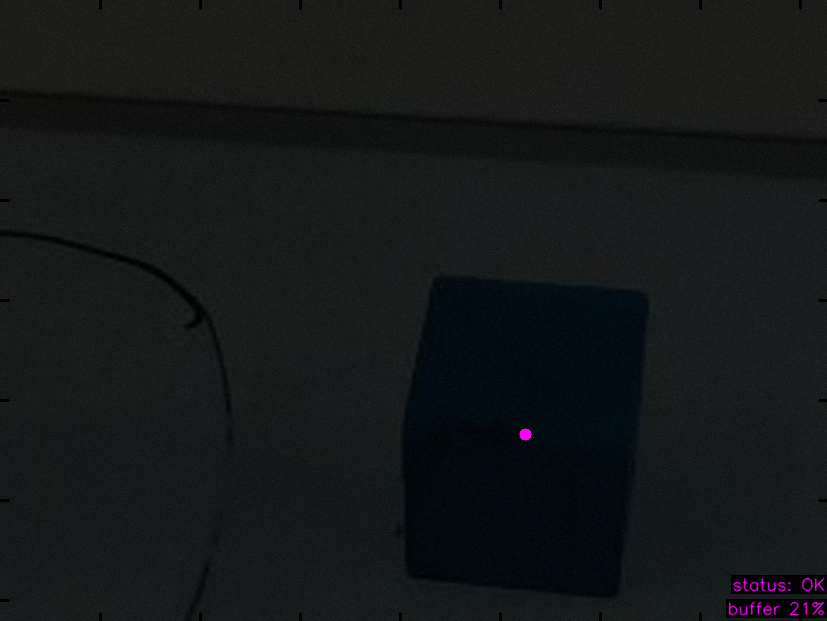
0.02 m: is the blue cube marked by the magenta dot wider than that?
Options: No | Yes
Yes
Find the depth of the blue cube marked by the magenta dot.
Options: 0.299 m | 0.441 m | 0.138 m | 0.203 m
0.441 m
